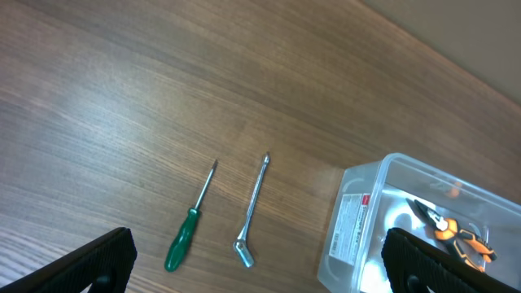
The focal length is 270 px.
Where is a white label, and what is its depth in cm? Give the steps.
Position in the image: (350, 218)
Edge pixels: (341, 259), (356, 194)
Apparent size = sqrt((356 - 341)**2 + (259 - 194)**2) = 67 px
Actual size ~ 7.8 cm
Depth = focal length * actual size / apparent size = 270 * 7.8 / 67 = 31.4 cm
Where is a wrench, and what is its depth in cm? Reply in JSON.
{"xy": [239, 244], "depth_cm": 32.8}
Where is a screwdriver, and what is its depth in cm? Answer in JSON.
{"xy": [177, 251], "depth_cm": 30.5}
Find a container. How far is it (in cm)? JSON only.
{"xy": [383, 184], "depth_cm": 28.8}
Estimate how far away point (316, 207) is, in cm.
36.9
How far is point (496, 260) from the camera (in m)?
0.438
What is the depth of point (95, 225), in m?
0.296
